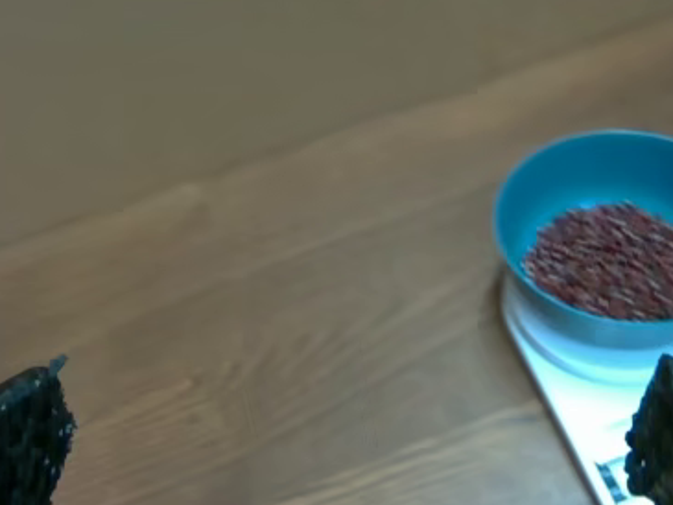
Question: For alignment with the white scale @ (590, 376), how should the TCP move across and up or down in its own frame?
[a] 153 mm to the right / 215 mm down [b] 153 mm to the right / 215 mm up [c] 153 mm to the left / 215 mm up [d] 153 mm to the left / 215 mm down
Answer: [a] 153 mm to the right / 215 mm down

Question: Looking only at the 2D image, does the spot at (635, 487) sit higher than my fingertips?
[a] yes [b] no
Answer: [b] no

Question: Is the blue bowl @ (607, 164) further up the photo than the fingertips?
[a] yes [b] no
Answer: [a] yes

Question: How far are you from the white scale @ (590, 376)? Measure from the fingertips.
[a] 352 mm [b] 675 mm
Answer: [a] 352 mm

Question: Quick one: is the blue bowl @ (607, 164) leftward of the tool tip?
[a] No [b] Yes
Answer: [a] No

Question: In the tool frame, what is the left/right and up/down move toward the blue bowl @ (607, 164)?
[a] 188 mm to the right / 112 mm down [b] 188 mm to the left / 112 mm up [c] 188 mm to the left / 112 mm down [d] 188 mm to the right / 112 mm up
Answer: [a] 188 mm to the right / 112 mm down

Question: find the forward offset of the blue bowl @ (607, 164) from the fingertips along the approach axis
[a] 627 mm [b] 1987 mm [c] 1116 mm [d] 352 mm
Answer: [d] 352 mm

